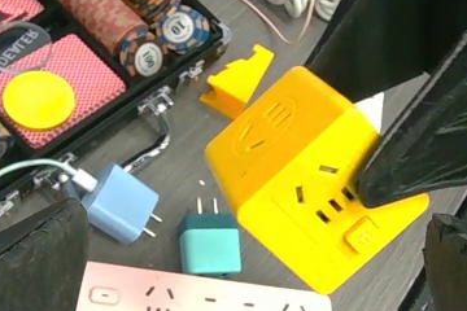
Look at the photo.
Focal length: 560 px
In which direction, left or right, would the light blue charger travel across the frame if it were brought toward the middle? right
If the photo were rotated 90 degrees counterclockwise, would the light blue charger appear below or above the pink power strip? below
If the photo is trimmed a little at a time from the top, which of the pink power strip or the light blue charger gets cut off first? the light blue charger
